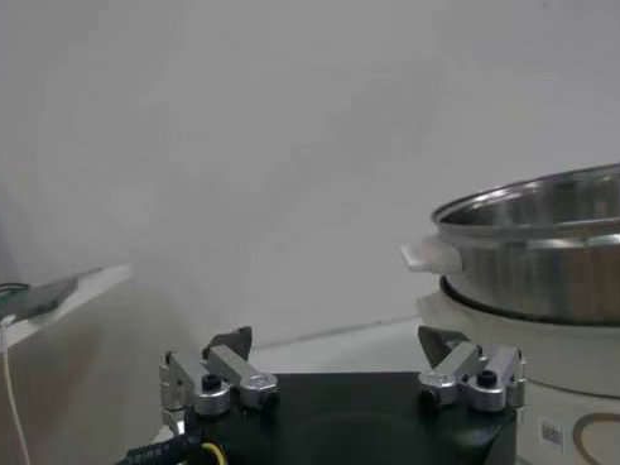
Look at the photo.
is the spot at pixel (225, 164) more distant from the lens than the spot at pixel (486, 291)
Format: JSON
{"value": true}
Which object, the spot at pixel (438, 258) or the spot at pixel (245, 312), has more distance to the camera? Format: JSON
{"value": "spot at pixel (245, 312)"}
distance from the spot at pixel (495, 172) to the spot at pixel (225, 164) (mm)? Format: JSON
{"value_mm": 458}
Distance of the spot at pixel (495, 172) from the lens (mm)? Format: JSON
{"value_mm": 691}
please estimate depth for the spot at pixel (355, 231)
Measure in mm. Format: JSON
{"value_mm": 723}
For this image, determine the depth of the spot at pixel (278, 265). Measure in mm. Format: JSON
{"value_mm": 742}
